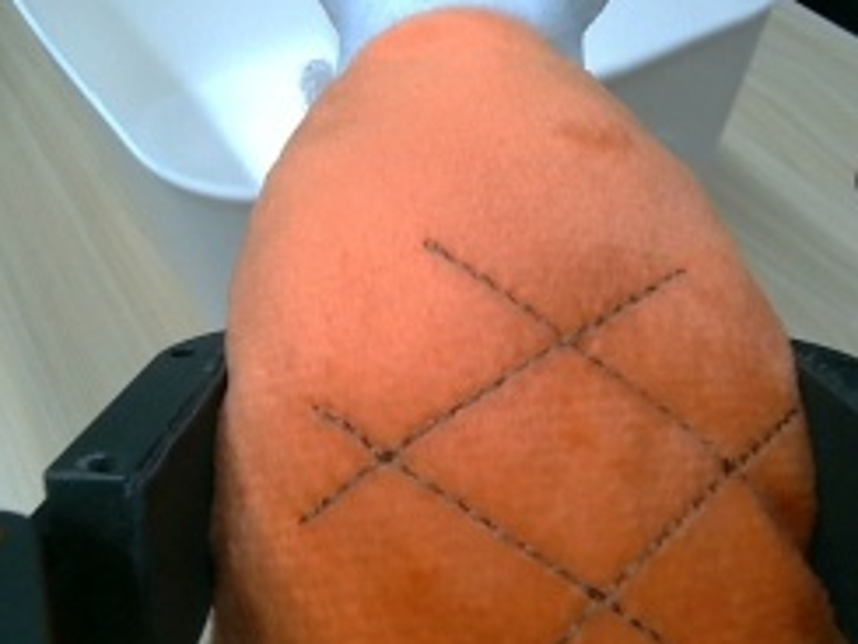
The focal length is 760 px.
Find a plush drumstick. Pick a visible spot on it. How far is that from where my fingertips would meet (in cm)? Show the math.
Where the fingertips would meet: pixel (486, 365), depth ≈ 11.2 cm
Plush drumstick: pixel (516, 488), depth ≈ 6.9 cm
Forward = object depth − fingertip depth = 6.9 − 11.2 = -4.3 cm
Right of the fingertips ≈ -0.1 cm
Down from the fingertips ≈ 0.9 cm
Straight-line distance = √(forward² + right² + down²) = √((-4.3)² + (-0.1)² + 0.9²) = 4.4 cm
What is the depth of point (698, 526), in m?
0.072
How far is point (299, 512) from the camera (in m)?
0.070
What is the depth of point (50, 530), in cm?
6.5
